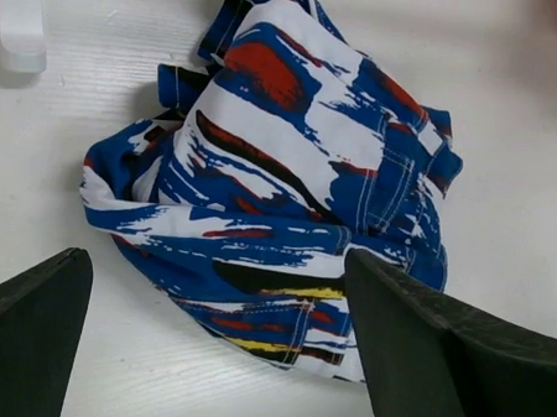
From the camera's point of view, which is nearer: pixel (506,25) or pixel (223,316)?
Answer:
Pixel (223,316).
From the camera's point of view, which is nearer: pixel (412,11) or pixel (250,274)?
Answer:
Pixel (250,274).
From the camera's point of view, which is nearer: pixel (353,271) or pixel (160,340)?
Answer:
Pixel (353,271).
